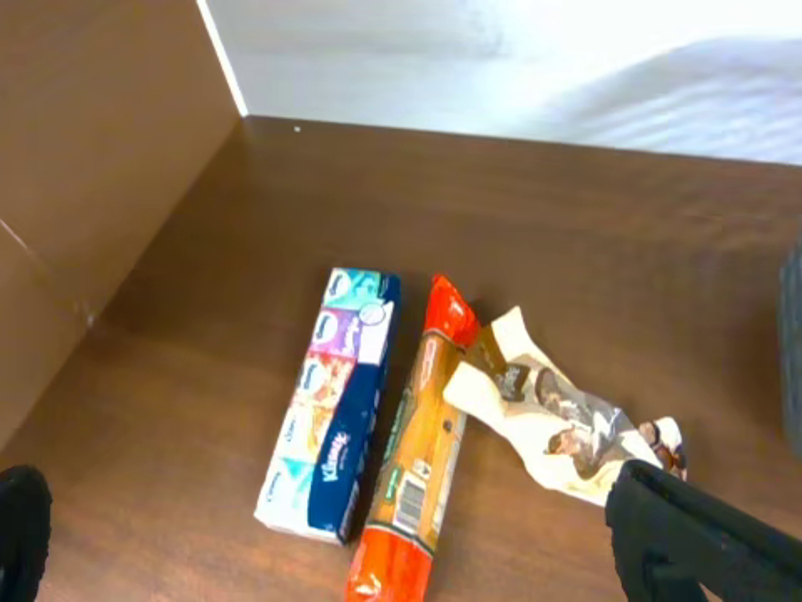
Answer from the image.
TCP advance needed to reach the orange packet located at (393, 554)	21.1 centimeters
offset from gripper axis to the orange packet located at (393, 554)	3.4 centimeters right, then 27.8 centimeters down
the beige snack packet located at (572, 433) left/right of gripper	right
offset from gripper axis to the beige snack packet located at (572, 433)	18.8 centimeters right, then 22.8 centimeters down
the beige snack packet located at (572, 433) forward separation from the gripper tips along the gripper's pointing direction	28.9 centimeters
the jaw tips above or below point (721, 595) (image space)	above
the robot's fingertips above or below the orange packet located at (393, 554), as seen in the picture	above
